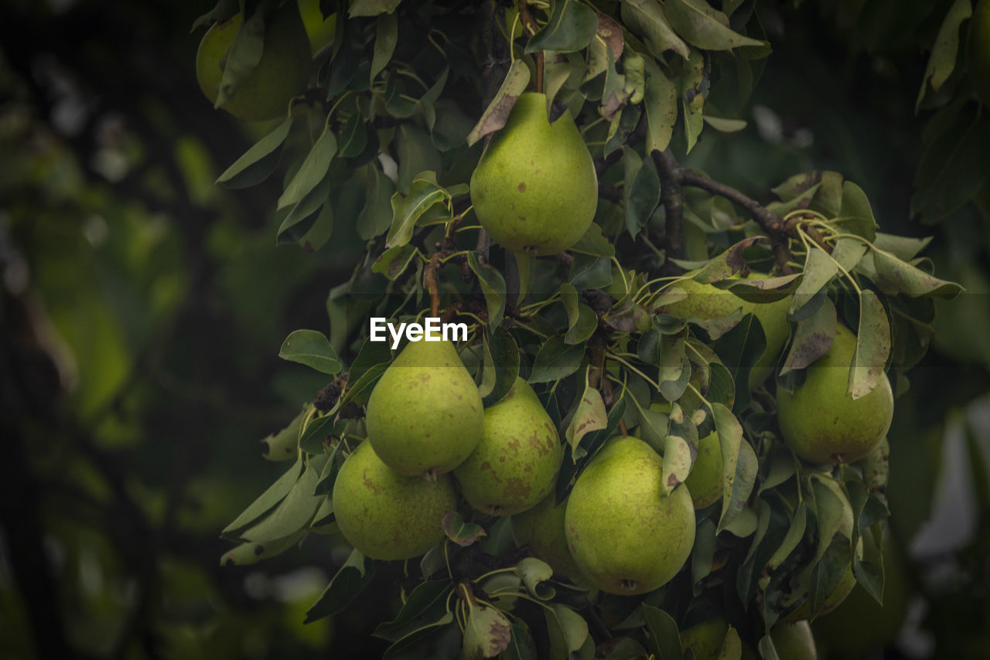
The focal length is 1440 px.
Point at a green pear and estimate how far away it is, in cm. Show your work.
Position in the image: (534, 181)
Endpoints: (534, 94), (537, 254)
Span in the image = sqrt((537 - 534)^2 + (254 - 94)^2) = 160 px
Actual span ≈ 8.7 cm
Depth = focal length * actual span / span in the image = 1440 * 8.7 / 160 = 78.3 cm
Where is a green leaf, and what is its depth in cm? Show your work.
Position in the image: (731, 464)
Endpoints: (727, 408), (731, 522)
Span in the image = sqrt((731 - 727)^2 + (522 - 408)^2) = 114 px
Actual span ≈ 6.3 cm
Depth = focal length * actual span / span in the image = 1440 * 6.3 / 114 = 79.6 cm
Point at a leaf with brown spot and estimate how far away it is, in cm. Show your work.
Position in the image: (869, 346)
Endpoints: (863, 396), (875, 294)
Span in the image = sqrt((875 - 863)^2 + (396 - 294)^2) = 103 px
Actual span ≈ 5.9 cm
Depth = focal length * actual span / span in the image = 1440 * 5.9 / 103 = 82.5 cm
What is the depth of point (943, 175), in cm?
103.9
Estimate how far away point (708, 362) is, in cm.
82.2
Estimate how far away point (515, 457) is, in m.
0.782
